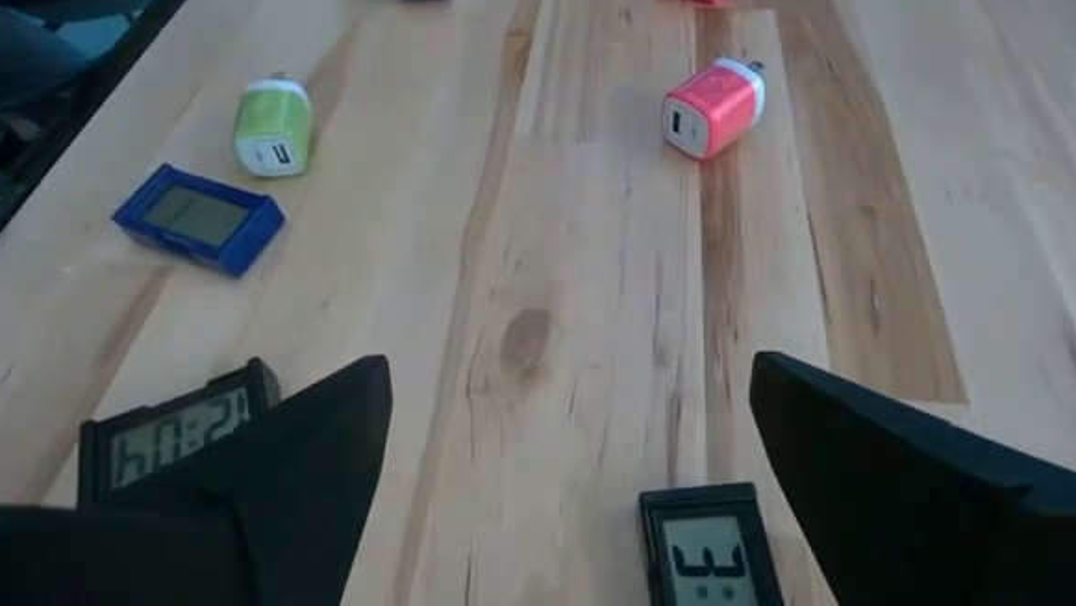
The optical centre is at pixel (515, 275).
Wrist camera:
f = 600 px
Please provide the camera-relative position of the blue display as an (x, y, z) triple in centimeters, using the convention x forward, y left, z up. [25.6, 14.0, 2.3]
